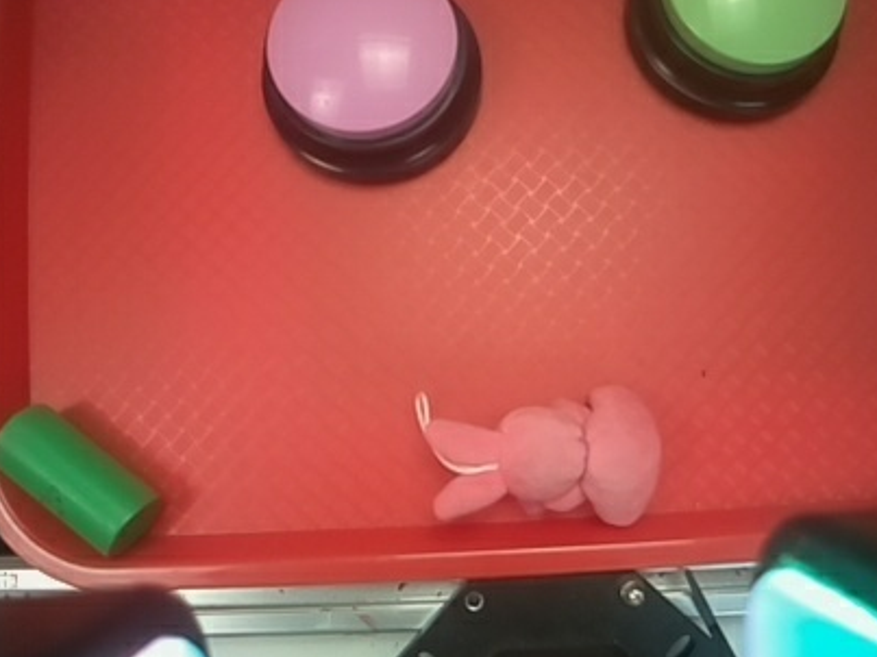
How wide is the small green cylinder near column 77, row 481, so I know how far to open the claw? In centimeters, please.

3.0 cm

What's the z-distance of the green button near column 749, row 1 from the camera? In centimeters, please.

25.2 cm

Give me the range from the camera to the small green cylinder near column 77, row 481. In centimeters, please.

25.7 cm

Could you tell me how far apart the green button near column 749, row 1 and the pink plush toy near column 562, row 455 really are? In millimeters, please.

177 mm

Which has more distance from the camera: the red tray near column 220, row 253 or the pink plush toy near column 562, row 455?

The red tray

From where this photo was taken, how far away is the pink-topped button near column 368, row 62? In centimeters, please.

25.2 cm

